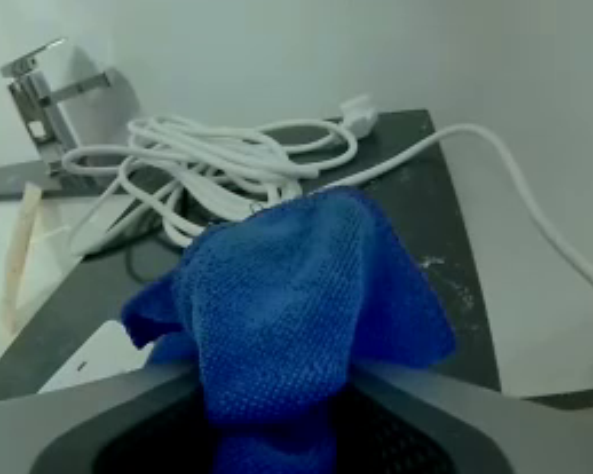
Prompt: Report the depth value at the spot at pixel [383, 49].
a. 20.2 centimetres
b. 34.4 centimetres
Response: b

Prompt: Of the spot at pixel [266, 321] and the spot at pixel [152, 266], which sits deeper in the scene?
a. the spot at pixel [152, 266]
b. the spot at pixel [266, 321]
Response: a

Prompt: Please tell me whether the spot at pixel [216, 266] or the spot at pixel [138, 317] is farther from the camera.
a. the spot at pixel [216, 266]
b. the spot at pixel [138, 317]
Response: b

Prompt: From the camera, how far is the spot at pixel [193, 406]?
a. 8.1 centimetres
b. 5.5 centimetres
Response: a

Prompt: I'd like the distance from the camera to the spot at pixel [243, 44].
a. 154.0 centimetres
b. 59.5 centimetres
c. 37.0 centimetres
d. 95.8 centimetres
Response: c

